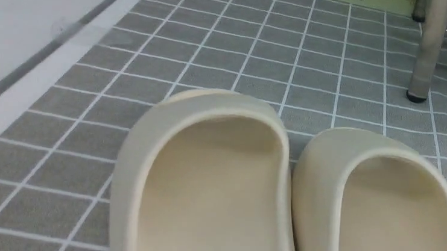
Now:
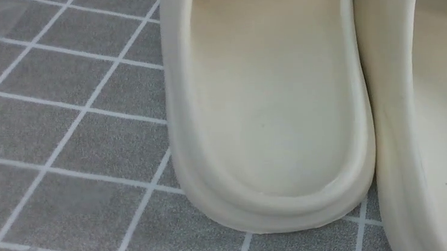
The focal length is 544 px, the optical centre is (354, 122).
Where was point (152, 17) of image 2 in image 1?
[102, 196]
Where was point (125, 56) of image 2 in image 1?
[74, 238]
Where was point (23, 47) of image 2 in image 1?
out of view
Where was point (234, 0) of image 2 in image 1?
[182, 183]
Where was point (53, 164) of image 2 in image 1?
out of view
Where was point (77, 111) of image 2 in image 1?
out of view
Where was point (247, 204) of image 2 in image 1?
out of view
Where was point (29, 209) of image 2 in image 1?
out of view
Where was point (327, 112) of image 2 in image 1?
out of view
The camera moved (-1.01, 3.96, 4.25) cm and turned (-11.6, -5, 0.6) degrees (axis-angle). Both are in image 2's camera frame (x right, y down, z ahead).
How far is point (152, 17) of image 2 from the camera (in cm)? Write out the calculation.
Same point in image 1: (102, 196)
Lens distortion: small
With the camera's turn undone = (102, 196) rotated by (11.6, 5, -0.6) degrees = (159, 87)
Parallax in y = 87 - 17 = 70 px
Pixels from centre = 87 - 122 = -35 px
Depth = (focal length * move down - pixels from centre * move ahead) / parallax = (544 * 3.96 - (-35) * 4.25) / 70 = (2154.24 - (-148.75)) / 70 = 2302.99 / 70 = 32.9 cm
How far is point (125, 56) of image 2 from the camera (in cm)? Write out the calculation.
Same point in image 1: (74, 238)
Lens distortion: small
With the camera's turn undone = (74, 238) rotated by (11.6, 5, -0.6) degrees = (138, 126)
Parallax in y = 126 - 56 = 70 px
Pixels from centre = 126 - 122 = 4 px
Depth = (focal length * move down - pixels from centre * move ahead) / parallax = (544 * 3.96 - 4 * 4.25) / 70 = (2154.24 - 17) / 70 = 2137.24 / 70 = 30.5 cm
